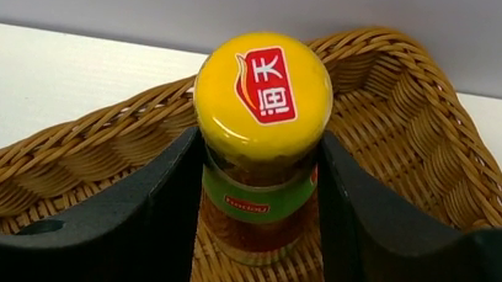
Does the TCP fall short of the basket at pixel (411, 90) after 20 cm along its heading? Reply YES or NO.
NO
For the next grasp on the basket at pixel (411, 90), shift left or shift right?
right
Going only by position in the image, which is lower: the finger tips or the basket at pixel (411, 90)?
the finger tips
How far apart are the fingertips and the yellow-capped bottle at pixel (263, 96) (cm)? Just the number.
3.3
